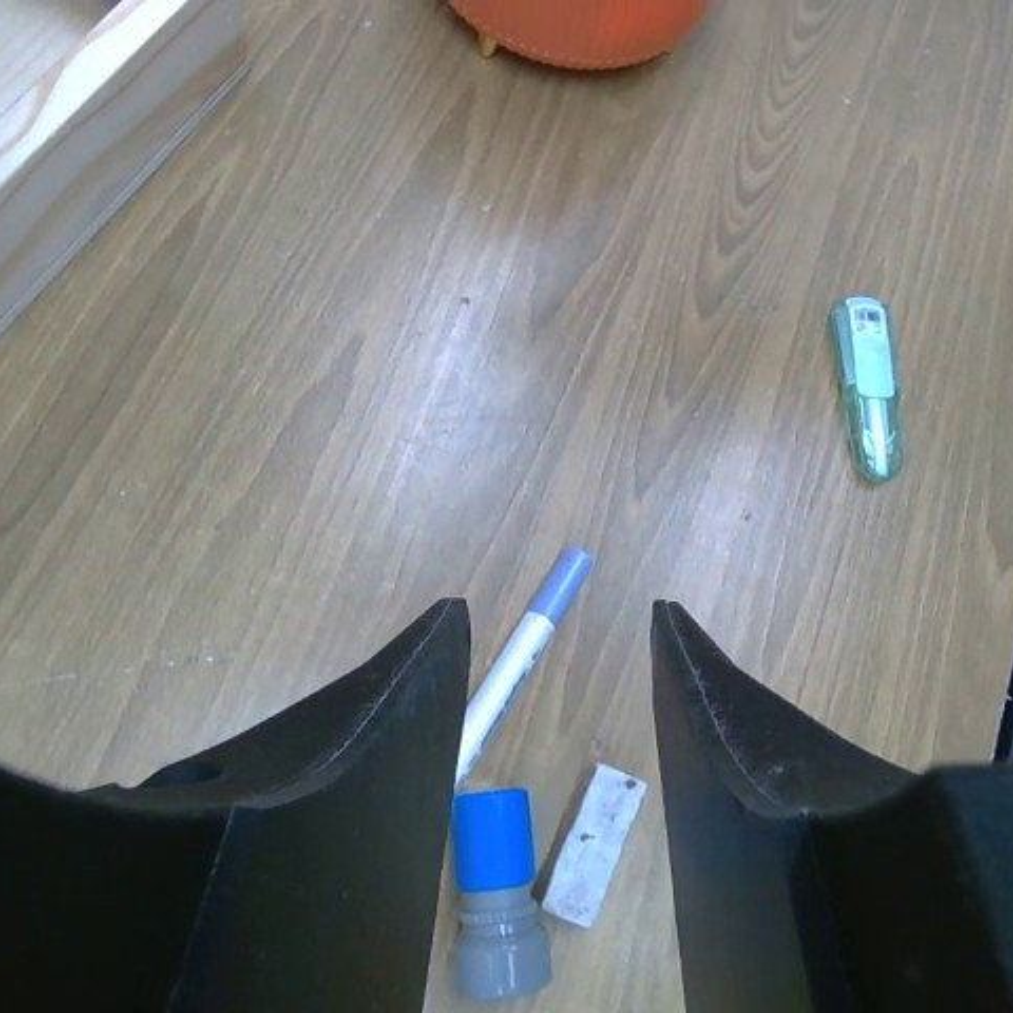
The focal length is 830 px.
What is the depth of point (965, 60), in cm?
44.5
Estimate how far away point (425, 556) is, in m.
0.319
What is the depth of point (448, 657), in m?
0.123
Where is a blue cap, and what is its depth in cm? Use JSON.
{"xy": [492, 822], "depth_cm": 27.7}
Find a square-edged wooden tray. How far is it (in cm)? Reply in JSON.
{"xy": [51, 104], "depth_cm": 27.6}
